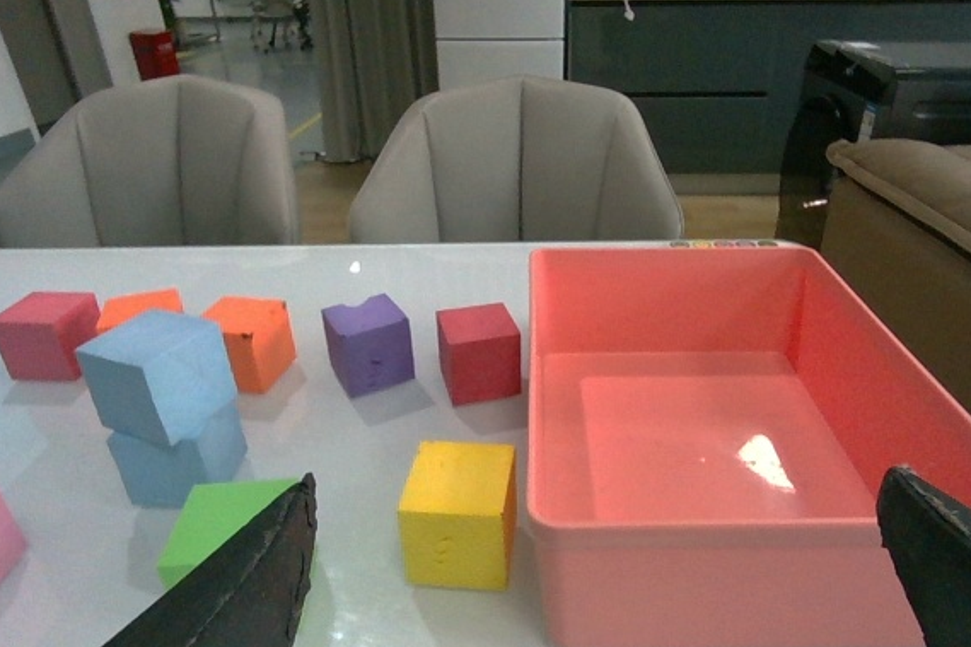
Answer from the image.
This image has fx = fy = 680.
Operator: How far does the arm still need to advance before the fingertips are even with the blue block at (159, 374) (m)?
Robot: Around 0.269 meters
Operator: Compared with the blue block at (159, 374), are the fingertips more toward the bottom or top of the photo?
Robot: Bottom
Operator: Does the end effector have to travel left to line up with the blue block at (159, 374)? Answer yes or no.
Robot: Yes
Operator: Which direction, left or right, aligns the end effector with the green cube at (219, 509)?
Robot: Left
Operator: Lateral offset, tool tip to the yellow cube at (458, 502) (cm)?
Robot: Left by 4.0 centimeters
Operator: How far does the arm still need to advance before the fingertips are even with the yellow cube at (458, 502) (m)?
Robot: Around 0.207 meters
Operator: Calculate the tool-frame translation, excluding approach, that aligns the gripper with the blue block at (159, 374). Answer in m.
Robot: Left by 0.225 meters, down by 0.155 meters
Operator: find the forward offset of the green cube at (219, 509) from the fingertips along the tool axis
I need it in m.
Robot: Around 0.203 meters
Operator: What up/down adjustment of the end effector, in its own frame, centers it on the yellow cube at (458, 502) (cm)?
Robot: Down by 19.9 centimeters
